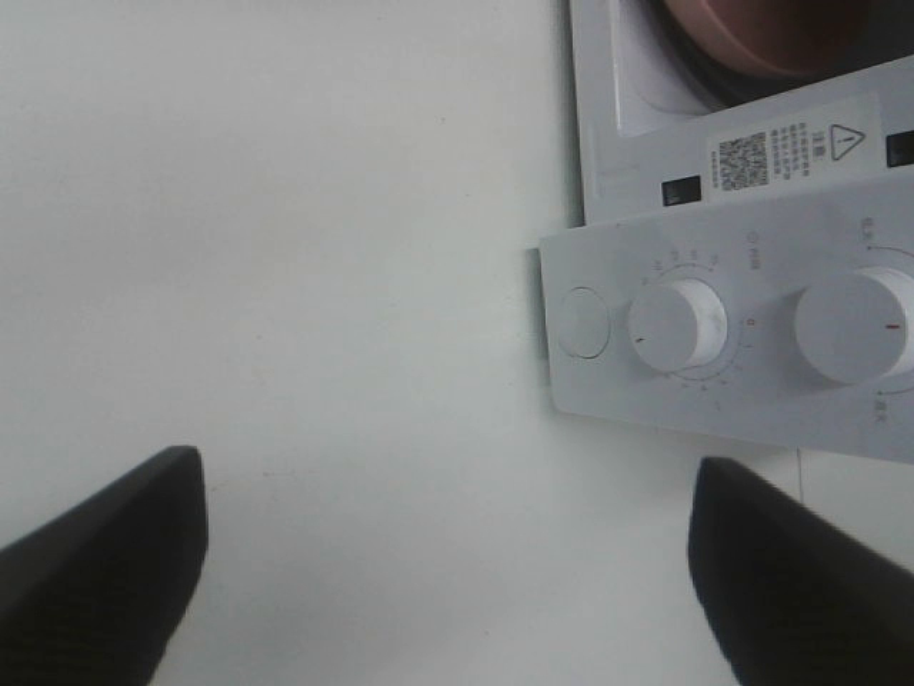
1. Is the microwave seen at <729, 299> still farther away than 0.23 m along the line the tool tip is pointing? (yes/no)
no
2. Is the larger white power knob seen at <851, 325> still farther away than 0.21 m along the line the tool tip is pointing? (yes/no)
no
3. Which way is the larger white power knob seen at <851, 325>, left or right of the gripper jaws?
right
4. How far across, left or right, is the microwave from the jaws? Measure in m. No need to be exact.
right 0.11
